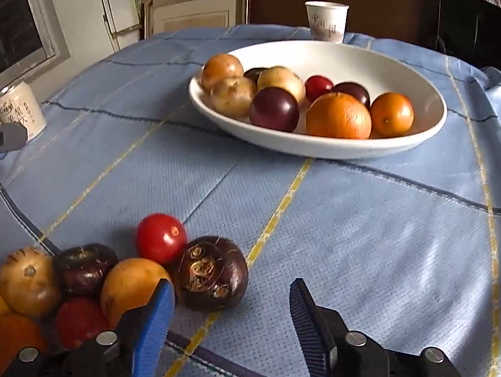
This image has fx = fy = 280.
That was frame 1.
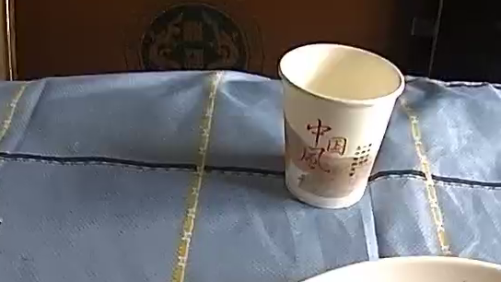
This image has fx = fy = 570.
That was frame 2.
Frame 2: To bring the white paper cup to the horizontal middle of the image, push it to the left.
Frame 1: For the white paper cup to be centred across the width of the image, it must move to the left.
